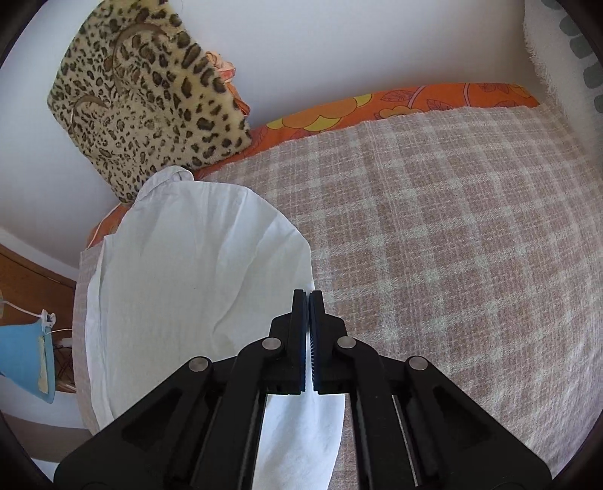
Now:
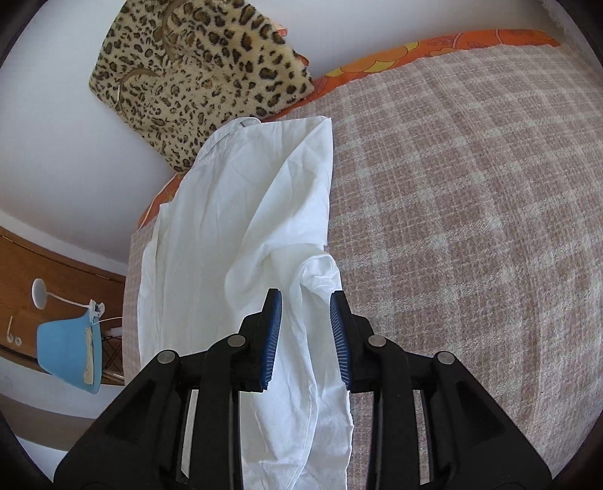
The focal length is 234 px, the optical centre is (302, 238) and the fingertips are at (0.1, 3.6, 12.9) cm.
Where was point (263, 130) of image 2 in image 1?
[192, 190]
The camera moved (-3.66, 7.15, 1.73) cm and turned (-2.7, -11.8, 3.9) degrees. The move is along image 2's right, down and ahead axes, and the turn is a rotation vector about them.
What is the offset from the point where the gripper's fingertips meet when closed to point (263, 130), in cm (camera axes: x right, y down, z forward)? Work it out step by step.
In image 1: (192, 190)
Lens distortion: too large to triangulate
Estimated depth ≈ 27.6 cm
Right of the camera ≈ -5.0 cm
Down from the camera ≈ -14.0 cm
From the fingertips = (right, down, depth) − fingertips = (-5.0, -14.0, 27.6) − (0.1, 3.6, 12.9) = (-5.1, -17.6, 14.7) cm
Is that point where the fingertips would close? no
